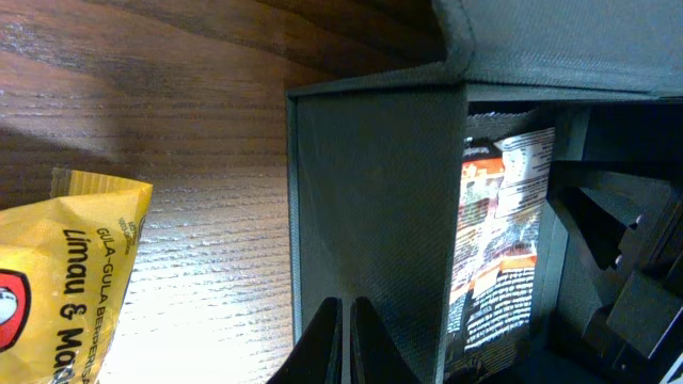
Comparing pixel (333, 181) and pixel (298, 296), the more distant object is pixel (298, 296).
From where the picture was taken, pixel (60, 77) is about 9.5 cm away.
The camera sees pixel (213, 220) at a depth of 12.3 cm.
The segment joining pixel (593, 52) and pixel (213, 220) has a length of 11.8 cm.
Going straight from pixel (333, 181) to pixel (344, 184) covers 0.7 cm.
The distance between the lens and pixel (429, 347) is 7.8 cm.
